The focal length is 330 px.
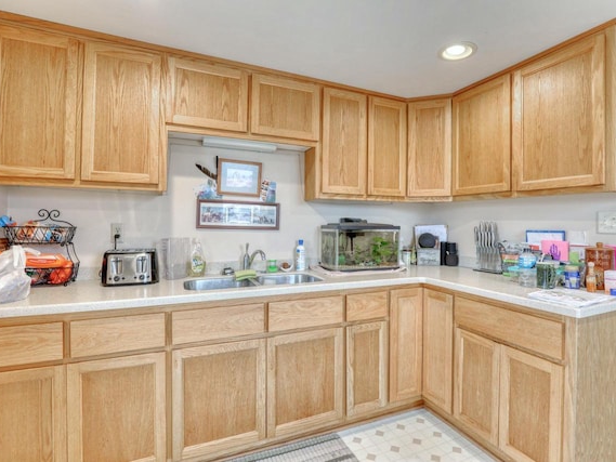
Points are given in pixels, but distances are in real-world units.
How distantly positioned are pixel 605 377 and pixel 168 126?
247 centimetres

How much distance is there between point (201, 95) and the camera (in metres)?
1.89

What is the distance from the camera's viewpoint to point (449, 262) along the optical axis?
2.59m

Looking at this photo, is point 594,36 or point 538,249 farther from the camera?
point 538,249

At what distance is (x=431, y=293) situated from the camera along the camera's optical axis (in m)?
2.06

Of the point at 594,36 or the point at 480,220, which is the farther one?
the point at 480,220

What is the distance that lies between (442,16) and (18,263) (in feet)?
7.14

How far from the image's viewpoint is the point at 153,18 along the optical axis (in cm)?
156

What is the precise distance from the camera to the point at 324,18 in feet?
5.01

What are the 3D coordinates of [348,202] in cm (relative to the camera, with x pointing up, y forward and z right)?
(22, 256, 31)

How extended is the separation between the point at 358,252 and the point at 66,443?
1829 millimetres

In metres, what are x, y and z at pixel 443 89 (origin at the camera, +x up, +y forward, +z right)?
(1.00, 2.29, 0.95)

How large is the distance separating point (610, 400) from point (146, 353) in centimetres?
212

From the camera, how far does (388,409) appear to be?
80.7 inches

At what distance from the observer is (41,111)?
1621mm

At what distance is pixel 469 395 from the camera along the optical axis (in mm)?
1825

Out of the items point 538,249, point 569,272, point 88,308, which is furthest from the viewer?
point 538,249

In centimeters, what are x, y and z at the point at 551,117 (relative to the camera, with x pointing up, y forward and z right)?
(61, 173, 130)

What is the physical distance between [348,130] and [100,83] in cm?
146

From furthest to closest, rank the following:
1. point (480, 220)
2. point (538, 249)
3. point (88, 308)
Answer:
point (480, 220)
point (538, 249)
point (88, 308)

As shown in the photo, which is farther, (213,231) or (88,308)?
(213,231)

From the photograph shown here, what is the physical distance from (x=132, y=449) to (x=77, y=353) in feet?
1.71

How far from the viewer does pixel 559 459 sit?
1385 millimetres
